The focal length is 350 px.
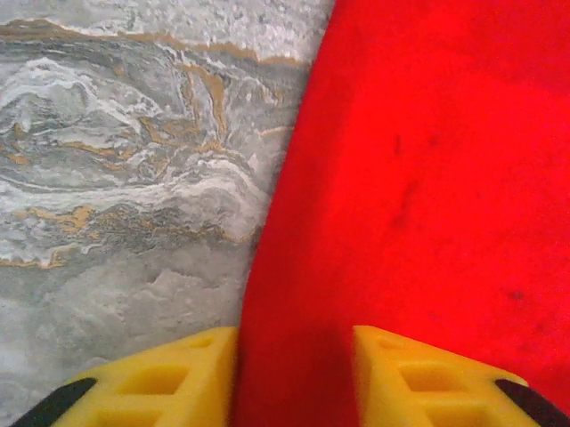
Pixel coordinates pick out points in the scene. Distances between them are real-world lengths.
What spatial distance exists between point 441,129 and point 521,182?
0.116ft

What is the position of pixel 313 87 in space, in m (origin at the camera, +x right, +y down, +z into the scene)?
(0.007, -0.037, 0.103)

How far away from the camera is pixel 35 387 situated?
8.0 centimetres

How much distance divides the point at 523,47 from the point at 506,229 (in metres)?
0.065

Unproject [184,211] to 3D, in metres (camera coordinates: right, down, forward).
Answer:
(-0.028, -0.001, 0.093)

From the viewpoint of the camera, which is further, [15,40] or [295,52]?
[295,52]

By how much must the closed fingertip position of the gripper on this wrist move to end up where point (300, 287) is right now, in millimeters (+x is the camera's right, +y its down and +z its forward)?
(2, -15, 4)

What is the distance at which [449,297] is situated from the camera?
0.110 m

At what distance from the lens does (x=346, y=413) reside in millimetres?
98

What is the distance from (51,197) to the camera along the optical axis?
0.084m

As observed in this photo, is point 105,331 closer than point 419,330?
Yes

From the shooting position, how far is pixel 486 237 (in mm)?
115

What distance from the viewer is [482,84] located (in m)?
0.117

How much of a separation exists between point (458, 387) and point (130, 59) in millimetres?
107

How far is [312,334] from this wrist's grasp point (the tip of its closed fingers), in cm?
0.7

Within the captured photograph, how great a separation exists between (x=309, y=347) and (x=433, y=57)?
0.324 feet

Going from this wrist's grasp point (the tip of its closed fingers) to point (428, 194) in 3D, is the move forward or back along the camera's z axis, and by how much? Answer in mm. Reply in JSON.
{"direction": "forward", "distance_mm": 18}

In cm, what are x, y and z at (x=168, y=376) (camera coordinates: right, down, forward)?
(-2.5, 3.4, 7.1)

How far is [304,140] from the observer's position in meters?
0.101

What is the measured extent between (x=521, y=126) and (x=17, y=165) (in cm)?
15.1

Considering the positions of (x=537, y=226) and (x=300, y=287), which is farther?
(x=537, y=226)

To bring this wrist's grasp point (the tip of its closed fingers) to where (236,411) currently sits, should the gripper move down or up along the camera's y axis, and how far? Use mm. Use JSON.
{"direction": "down", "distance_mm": 17}

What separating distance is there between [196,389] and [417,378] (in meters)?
0.044

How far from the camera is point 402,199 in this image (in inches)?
4.25

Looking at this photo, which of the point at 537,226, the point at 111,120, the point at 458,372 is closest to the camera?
the point at 458,372

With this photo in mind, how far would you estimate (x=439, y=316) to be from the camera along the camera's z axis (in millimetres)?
109

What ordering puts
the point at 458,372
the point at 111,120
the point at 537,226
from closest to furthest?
the point at 458,372
the point at 111,120
the point at 537,226
